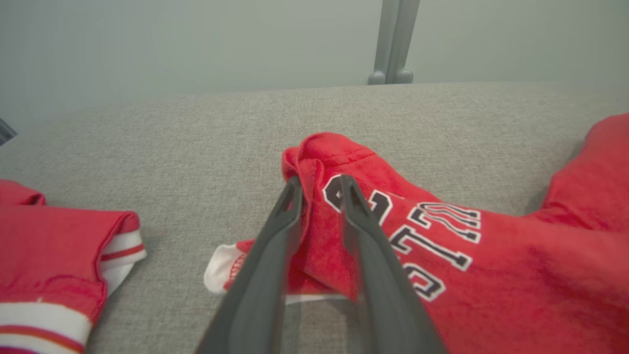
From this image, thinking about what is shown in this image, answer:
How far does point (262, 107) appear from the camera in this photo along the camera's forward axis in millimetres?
234

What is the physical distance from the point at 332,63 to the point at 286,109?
0.346 meters

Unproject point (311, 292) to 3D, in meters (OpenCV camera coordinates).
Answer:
(-0.001, 0.057, 0.110)

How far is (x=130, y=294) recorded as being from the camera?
11.4cm

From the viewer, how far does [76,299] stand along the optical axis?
10.0cm

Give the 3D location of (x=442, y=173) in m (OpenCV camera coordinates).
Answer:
(0.085, 0.003, 0.159)

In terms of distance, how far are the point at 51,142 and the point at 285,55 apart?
0.406 meters

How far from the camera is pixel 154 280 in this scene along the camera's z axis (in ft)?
0.389

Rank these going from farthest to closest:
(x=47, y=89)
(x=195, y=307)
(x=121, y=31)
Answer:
1. (x=47, y=89)
2. (x=121, y=31)
3. (x=195, y=307)

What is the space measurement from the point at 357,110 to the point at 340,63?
34.7cm

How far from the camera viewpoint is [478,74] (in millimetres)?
553

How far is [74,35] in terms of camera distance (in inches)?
17.58

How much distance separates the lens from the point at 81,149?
0.665 feet

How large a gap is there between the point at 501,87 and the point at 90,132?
424mm

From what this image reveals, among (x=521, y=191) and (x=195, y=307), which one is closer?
(x=195, y=307)

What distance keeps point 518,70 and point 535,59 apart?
40mm

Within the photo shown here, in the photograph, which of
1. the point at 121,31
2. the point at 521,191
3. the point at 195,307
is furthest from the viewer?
the point at 121,31

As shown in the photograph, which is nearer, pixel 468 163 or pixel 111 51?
pixel 468 163

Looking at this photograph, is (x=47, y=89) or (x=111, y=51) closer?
(x=111, y=51)

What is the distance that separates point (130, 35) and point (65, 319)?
55.1 centimetres

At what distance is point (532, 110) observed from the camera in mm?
214

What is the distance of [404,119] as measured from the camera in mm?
206

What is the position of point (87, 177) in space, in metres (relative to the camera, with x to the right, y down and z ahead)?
(-0.171, 0.006, 0.175)
